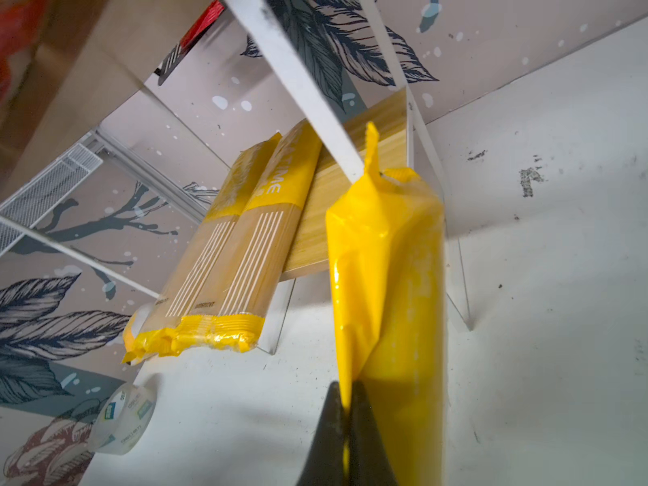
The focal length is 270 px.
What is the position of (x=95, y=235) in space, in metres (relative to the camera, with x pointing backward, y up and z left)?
(-0.727, 0.018, 0.559)

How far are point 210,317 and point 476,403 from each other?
23.5 centimetres

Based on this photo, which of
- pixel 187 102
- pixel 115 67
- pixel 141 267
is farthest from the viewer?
pixel 141 267

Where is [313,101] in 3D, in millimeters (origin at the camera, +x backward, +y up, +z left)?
(-116, 57, 4)

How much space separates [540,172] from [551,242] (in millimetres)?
98

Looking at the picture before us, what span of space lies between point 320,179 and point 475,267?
19.6 cm

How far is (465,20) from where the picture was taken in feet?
1.37

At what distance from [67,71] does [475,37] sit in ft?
1.75

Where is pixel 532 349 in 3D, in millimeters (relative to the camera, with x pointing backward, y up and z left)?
(-224, -87, -183)

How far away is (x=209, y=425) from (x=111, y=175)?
676 millimetres

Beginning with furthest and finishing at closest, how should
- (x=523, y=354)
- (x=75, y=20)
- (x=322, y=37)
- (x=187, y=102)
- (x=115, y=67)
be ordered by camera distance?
(x=187, y=102)
(x=322, y=37)
(x=523, y=354)
(x=115, y=67)
(x=75, y=20)

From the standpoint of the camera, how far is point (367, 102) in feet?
1.82

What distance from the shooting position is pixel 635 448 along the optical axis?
0.16 meters

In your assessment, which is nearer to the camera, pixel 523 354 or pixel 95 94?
pixel 95 94

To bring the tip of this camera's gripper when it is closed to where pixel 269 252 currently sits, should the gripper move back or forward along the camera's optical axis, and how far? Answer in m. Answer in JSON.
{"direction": "forward", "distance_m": 0.141}

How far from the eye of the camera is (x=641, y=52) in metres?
0.31

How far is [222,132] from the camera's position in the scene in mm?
696

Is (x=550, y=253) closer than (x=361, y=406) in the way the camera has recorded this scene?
No

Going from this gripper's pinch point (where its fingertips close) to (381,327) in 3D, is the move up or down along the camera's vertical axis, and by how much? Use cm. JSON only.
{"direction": "up", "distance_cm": 2.4}

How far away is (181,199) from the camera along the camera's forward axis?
0.88 meters

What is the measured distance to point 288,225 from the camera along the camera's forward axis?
25.3 centimetres

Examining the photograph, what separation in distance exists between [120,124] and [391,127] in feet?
2.55

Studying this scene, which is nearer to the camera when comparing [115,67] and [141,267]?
[115,67]

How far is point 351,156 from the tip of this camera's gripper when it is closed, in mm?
97

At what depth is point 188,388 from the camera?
0.52 m

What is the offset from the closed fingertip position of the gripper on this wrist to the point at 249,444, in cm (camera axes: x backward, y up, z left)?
(-26.8, -19.2, 10.0)

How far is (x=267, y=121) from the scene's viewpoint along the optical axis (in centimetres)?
64.4
